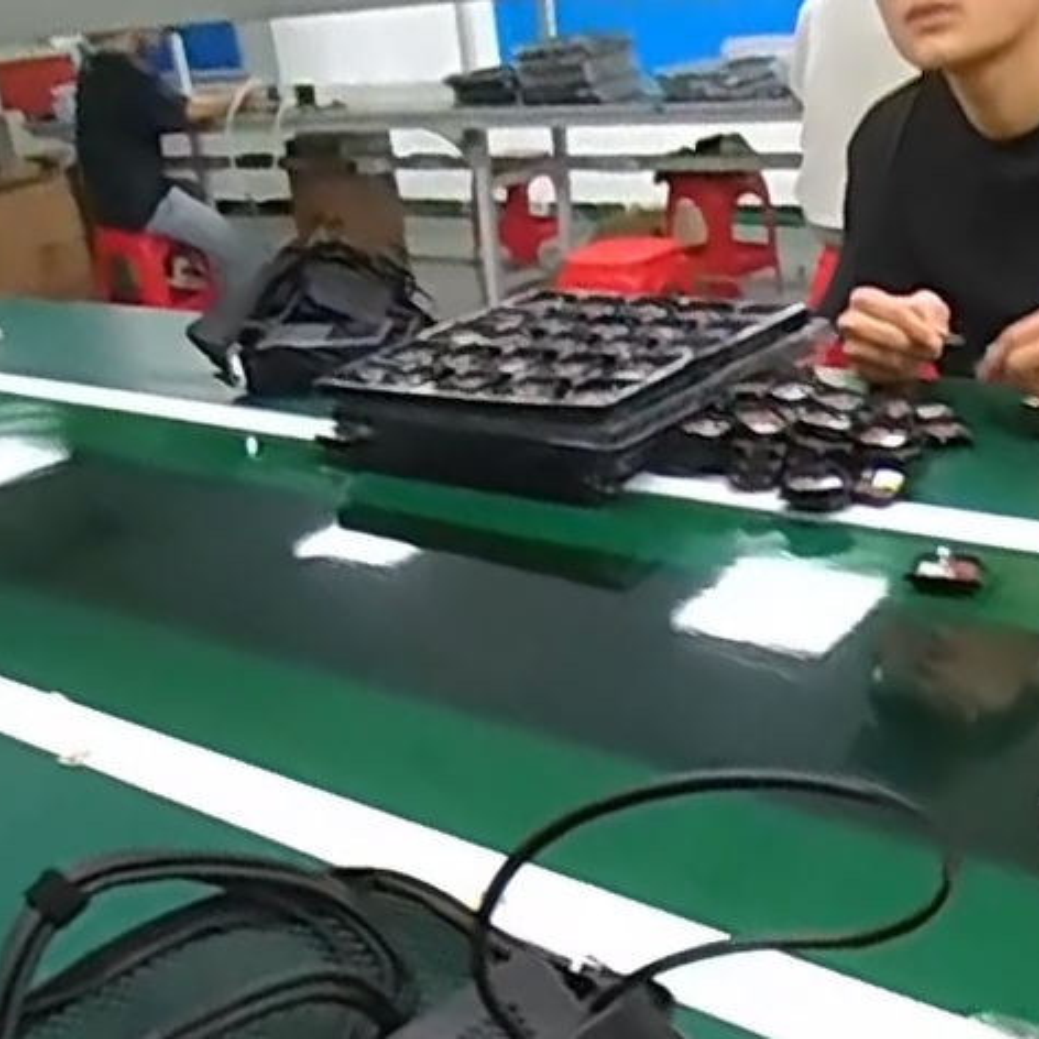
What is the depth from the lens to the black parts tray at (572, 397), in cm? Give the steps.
Edges: (324, 444), (824, 320)
Actual size parallel to the image plane ≈ 45.8 cm
Size in the image = √((824 − 324)² + (444 − 320)²) = 515 px
Focal length ≈ 1360 px
Depth = focal length × actual size / size in the image = 1360 × 45.8 / 515 = 120.9 cm
